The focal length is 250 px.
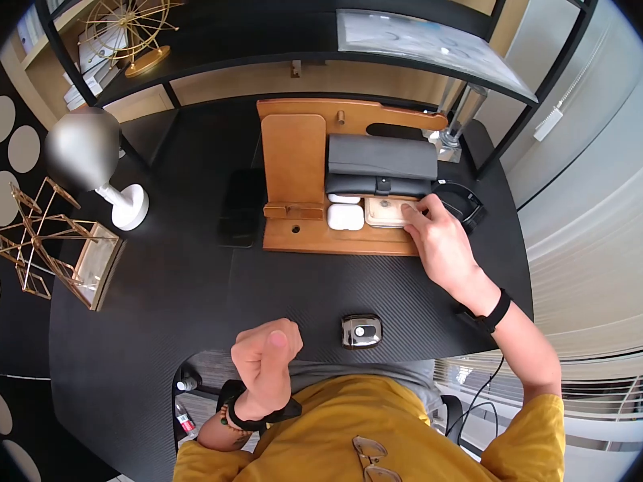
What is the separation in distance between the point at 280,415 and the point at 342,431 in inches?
3.71

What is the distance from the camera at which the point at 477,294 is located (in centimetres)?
28.5

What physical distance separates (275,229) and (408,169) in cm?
23.2

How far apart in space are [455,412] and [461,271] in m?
0.427

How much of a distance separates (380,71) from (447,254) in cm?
56.6

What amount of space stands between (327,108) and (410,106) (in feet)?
1.395

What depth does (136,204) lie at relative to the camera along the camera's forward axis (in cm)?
41.7

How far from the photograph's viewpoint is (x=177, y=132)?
0.511 metres

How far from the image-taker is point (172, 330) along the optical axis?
1.210 ft

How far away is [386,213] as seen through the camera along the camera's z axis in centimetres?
38.4

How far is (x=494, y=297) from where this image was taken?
0.279m

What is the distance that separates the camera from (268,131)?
315 mm

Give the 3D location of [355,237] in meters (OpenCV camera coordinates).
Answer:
(0.056, -0.005, 0.407)

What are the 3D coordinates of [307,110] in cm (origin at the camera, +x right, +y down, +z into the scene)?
(-2.0, -18.1, 31.0)

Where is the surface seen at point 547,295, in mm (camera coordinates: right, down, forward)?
(487, 117, 356)

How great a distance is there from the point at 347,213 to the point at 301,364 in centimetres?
39.0

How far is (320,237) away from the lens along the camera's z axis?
40.6cm

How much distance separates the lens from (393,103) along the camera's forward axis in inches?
24.04
